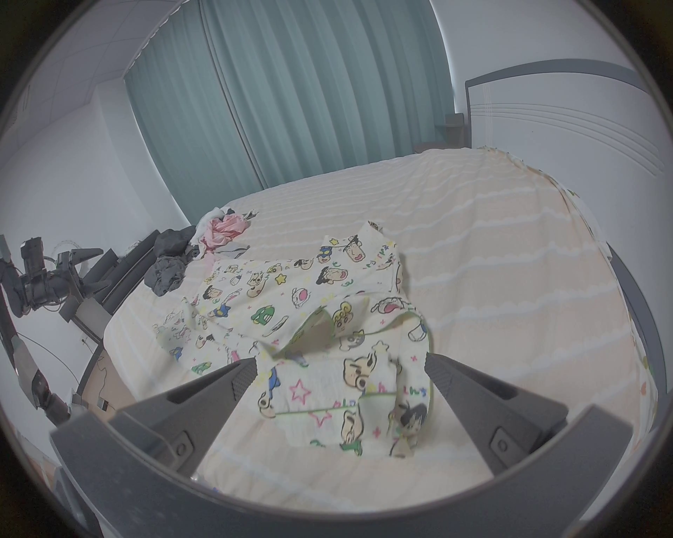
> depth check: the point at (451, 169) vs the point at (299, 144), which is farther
the point at (299, 144)
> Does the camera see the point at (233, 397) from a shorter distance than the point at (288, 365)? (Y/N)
Y
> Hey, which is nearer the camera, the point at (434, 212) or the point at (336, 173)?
the point at (434, 212)
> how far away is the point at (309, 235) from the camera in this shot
52.4 cm
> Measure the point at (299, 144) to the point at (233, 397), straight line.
166.5 cm
